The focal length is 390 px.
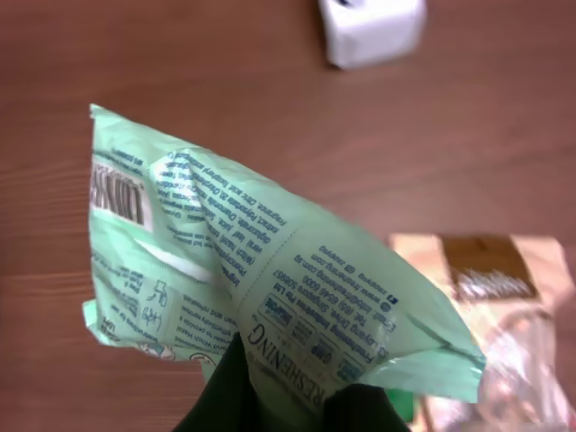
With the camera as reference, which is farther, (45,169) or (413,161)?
(45,169)

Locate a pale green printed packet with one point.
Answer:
(255, 264)

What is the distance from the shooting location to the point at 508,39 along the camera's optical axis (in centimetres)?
42.0

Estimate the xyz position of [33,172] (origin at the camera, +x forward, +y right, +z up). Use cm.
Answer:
(42.3, -28.3, 4.9)

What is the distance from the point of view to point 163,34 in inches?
17.87

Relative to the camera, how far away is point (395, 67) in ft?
1.38

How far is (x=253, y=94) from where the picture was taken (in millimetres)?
426

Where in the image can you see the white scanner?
(372, 28)

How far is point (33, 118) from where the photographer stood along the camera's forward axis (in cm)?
44.0

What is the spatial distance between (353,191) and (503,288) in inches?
6.23

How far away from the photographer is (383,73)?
0.42 m

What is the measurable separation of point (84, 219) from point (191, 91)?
7.08 inches

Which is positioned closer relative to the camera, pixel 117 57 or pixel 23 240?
pixel 23 240

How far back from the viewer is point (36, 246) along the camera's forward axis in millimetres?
402

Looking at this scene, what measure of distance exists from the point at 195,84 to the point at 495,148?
1.063 feet

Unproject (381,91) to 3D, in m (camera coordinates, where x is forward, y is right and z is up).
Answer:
(0.416, 0.099, 0.132)

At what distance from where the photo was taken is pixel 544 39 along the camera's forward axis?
0.42 meters

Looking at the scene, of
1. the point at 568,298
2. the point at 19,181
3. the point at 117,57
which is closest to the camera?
the point at 568,298

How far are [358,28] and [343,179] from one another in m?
0.14
